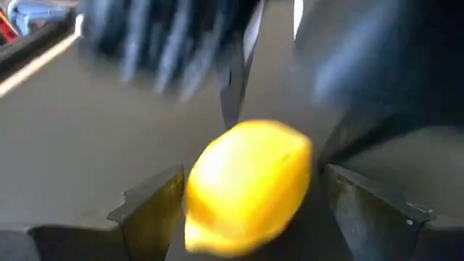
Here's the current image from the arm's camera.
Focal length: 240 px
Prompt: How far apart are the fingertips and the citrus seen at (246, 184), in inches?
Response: About 1.0in

